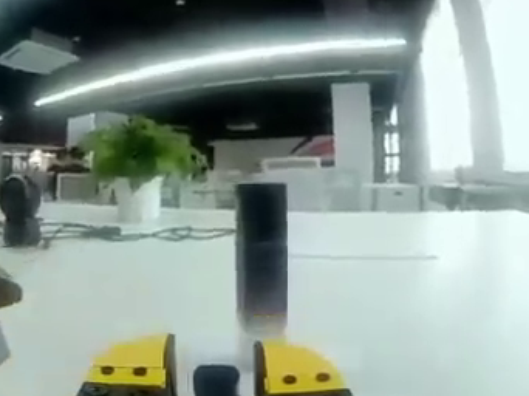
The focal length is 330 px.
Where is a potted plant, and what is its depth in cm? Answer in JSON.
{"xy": [136, 152], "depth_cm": 88.1}
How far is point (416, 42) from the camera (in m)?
3.367
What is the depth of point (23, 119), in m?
4.534
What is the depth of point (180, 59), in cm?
391.2
